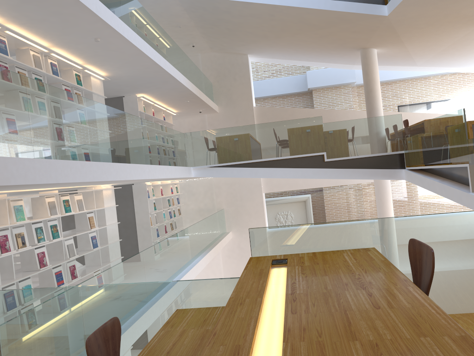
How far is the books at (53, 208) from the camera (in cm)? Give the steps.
Edge pixels: (51, 201), (54, 215)
Physical size ~ 20.9 cm
Apparent size = sqrt((54 - 51)**2 + (215 - 201)**2) = 14 px
Focal length ~ 410 px
Distance = focal length * physical size / apparent size = 410 * 20.9 / 14 = 612.1 cm
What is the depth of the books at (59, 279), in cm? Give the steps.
Edge pixels: (58, 271), (61, 285)
Physical size ~ 21.0 cm
Apparent size = sqrt((61 - 58)**2 + (285 - 271)**2) = 14 px
Distance = focal length * physical size / apparent size = 410 * 21.0 / 14 = 615.0 cm
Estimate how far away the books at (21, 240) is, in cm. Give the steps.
Edge pixels: (19, 232), (22, 248)
Physical size ~ 19.6 cm
Apparent size = sqrt((22 - 19)**2 + (248 - 232)**2) = 16 px
Distance = focal length * physical size / apparent size = 410 * 19.6 / 16 = 502.3 cm
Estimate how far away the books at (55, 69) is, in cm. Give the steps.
Edge pixels: (53, 62), (56, 76)
Physical size ~ 21.4 cm
Apparent size = sqrt((56 - 53)**2 + (76 - 62)**2) = 14 px
Distance = focal length * physical size / apparent size = 410 * 21.4 / 14 = 626.7 cm
